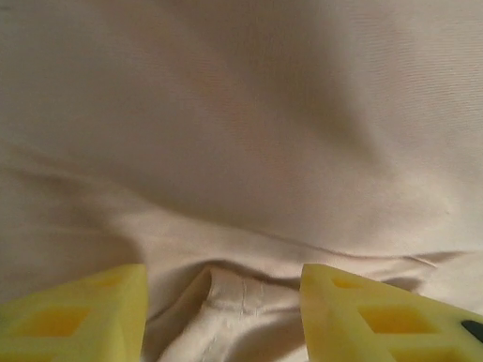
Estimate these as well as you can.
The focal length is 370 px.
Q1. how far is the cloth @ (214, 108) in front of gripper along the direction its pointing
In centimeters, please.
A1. approximately 1.3 cm

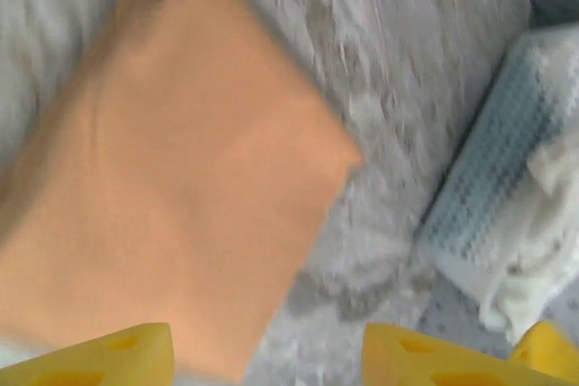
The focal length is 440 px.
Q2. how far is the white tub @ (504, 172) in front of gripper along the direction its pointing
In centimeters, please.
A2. approximately 34.1 cm

